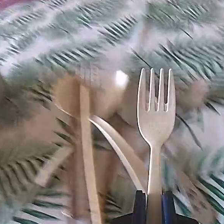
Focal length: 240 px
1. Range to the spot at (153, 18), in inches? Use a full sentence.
Seen from the camera, the spot at (153, 18) lies at a depth of 16.5 in.
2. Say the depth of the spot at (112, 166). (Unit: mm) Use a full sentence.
The spot at (112, 166) has a depth from the camera of 221 mm.
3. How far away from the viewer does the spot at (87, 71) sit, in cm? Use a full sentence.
The spot at (87, 71) lies at roughly 33.3 cm from the camera.
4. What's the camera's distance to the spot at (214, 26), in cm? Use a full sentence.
The distance from the camera to the spot at (214, 26) is 37.1 cm.
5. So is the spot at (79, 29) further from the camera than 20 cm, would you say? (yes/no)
yes
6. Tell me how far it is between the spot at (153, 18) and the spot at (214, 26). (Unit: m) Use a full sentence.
The segment joining the spot at (153, 18) and the spot at (214, 26) has a length of 0.113 m.
